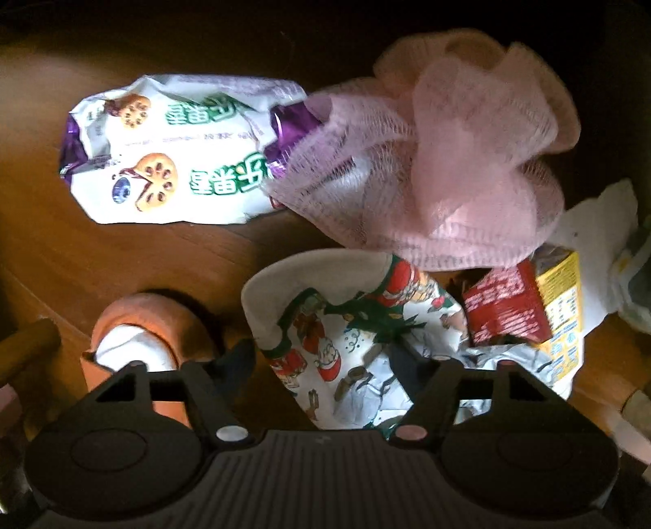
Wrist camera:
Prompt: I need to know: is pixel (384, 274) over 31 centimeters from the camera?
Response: No

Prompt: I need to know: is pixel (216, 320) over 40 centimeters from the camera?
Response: No

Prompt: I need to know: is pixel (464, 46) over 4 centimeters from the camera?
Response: Yes

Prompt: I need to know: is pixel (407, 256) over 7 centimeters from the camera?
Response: Yes

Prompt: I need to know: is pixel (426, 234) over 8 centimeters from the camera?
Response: Yes

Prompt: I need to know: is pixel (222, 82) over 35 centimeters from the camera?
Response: No

